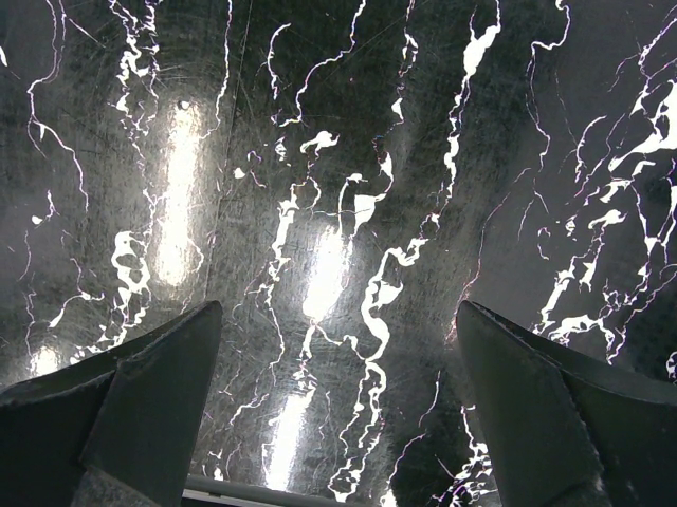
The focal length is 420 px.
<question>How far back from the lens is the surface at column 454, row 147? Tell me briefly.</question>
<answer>Approximately 9.8 inches.</answer>
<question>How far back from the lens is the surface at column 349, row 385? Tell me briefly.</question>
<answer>Approximately 12.2 inches.</answer>
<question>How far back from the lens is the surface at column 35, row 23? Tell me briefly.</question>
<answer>Approximately 8.9 inches.</answer>
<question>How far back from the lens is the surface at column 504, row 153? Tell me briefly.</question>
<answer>Approximately 9.8 inches.</answer>
